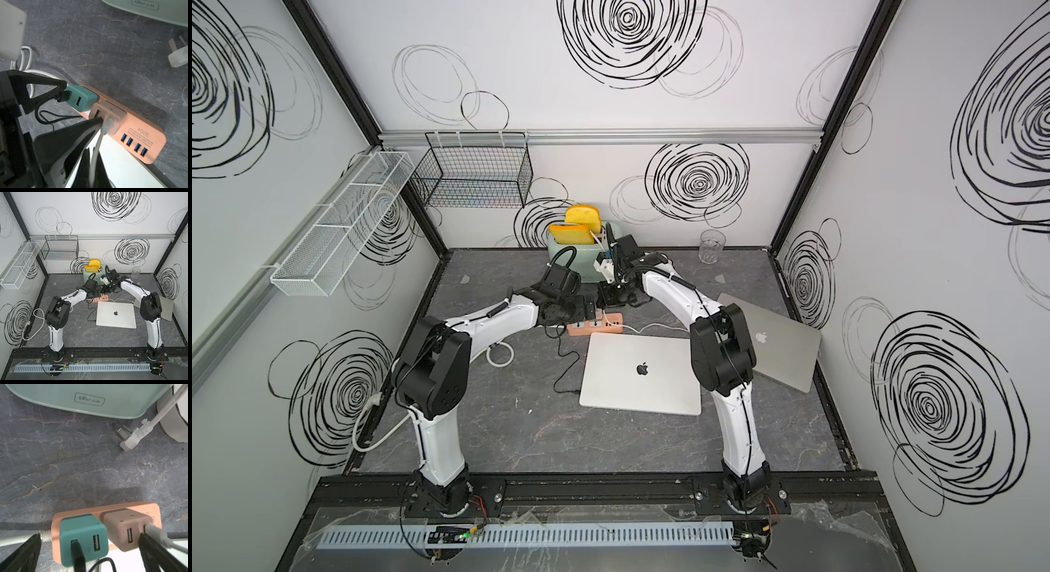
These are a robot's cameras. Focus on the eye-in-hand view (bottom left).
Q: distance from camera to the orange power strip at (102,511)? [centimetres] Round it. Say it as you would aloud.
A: Fourteen centimetres.
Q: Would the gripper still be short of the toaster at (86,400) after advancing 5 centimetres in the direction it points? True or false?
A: True.
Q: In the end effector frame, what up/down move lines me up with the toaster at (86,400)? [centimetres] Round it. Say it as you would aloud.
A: Eleven centimetres up.
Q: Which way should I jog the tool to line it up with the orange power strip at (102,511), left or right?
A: Right.
